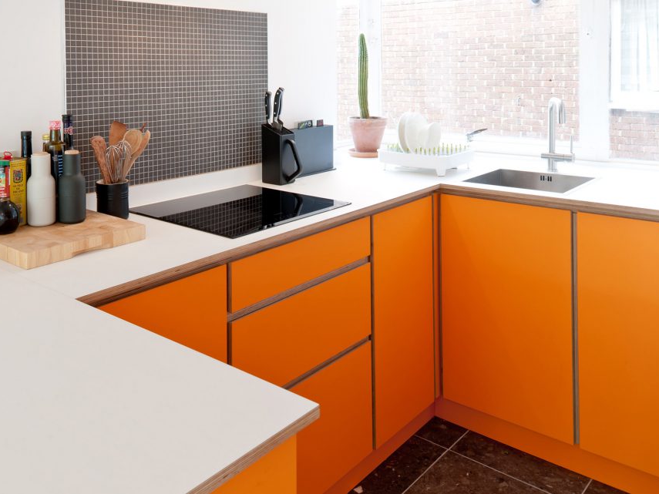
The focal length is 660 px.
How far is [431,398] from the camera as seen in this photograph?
2.67m

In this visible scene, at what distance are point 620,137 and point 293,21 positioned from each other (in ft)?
4.96

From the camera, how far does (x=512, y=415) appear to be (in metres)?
2.51

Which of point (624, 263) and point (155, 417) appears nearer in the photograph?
point (155, 417)

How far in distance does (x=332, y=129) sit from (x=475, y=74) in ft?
2.85

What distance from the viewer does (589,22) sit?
9.39 feet

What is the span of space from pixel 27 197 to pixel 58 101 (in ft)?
1.22

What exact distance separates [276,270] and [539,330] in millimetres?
1057

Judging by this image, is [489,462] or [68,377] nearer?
[68,377]

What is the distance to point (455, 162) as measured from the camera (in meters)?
2.73

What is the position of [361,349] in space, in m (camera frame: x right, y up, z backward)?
(0.11, -0.35, -2.26)

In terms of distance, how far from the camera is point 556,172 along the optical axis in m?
2.74

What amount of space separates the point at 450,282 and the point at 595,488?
900mm

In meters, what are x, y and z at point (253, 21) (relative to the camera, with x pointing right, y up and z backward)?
(-0.30, 0.89, -2.60)

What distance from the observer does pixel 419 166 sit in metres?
2.73

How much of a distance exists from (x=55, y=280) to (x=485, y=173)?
1828 mm

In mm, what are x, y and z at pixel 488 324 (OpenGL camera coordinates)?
(606, -297, -2508)

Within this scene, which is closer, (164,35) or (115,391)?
(115,391)

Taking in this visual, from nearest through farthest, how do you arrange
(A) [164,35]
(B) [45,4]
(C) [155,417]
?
(C) [155,417]
(B) [45,4]
(A) [164,35]

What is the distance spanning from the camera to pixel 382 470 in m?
2.46

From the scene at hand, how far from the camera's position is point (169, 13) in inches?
90.2

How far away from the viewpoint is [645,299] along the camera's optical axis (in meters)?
2.11

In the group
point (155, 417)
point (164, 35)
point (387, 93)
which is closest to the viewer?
point (155, 417)
